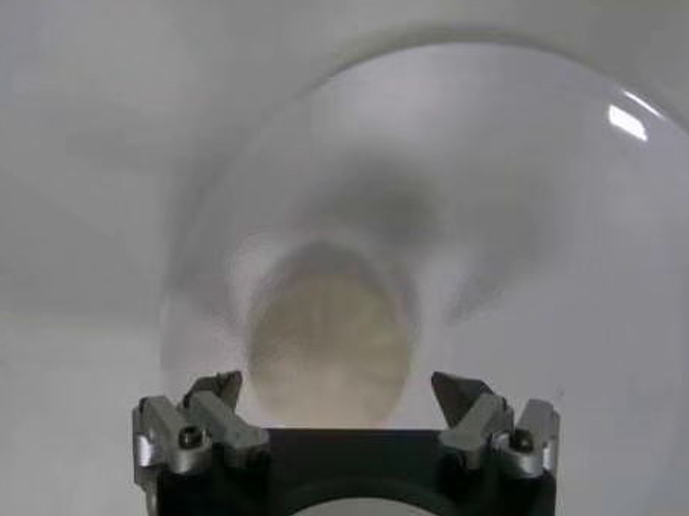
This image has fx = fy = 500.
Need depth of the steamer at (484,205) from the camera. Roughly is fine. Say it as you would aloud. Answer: Steamer not found.
